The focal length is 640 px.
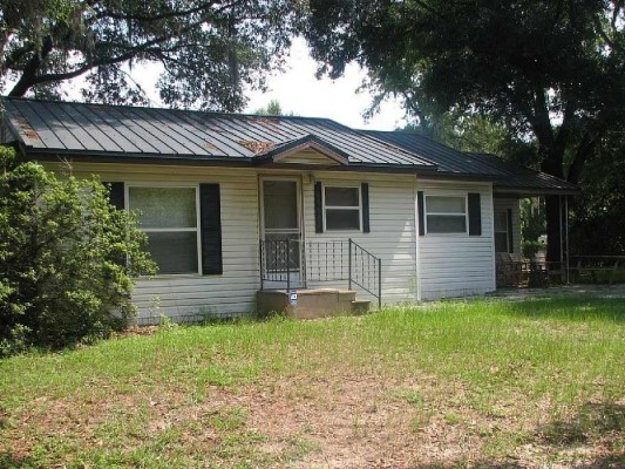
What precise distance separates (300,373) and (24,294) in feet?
14.2

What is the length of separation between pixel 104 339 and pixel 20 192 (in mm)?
2414

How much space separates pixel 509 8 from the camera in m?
18.2

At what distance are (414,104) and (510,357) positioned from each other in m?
26.8

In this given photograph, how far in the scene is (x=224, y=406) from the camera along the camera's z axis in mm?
5826

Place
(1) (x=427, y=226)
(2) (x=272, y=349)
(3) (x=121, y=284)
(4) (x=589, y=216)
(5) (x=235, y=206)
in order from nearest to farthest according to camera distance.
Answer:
(2) (x=272, y=349) → (3) (x=121, y=284) → (5) (x=235, y=206) → (1) (x=427, y=226) → (4) (x=589, y=216)

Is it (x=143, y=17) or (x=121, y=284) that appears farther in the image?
(x=143, y=17)

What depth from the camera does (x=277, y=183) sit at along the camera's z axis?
12.5m

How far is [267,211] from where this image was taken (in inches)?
489

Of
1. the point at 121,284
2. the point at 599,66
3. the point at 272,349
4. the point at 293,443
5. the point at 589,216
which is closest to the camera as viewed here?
the point at 293,443

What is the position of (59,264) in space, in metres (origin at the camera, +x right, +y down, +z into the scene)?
(-3.54, 0.42, 8.93)

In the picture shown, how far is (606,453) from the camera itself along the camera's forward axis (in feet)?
16.0

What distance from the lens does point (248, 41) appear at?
68.3 ft

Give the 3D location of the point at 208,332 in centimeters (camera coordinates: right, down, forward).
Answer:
(-152, 143, 937)

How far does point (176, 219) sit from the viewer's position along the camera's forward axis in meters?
11.3

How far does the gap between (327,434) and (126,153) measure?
21.9ft

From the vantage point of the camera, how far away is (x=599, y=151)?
21727 mm

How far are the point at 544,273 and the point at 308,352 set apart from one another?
12.2 m

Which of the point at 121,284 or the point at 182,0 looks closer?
the point at 121,284

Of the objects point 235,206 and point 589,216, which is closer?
point 235,206

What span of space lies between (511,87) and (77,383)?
16.1 m

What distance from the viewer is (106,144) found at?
10.5 meters

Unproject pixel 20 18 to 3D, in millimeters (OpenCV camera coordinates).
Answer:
(-3512, -2603, 7666)
